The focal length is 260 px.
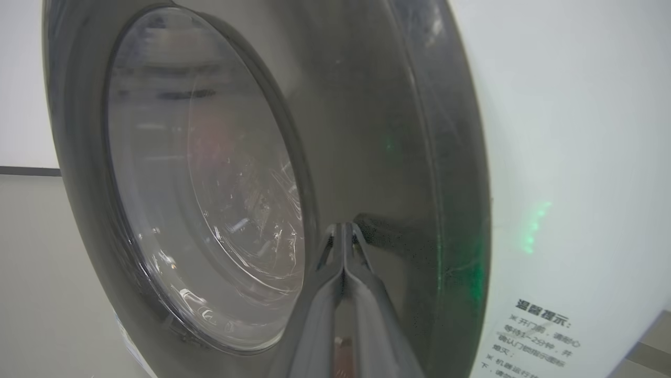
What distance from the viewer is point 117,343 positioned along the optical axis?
0.56 meters

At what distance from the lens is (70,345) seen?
1.761 feet

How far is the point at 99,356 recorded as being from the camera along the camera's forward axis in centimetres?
52.8

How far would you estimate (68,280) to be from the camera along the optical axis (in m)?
0.69

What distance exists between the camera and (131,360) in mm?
531

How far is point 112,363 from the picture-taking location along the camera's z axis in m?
0.52

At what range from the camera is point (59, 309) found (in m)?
0.61
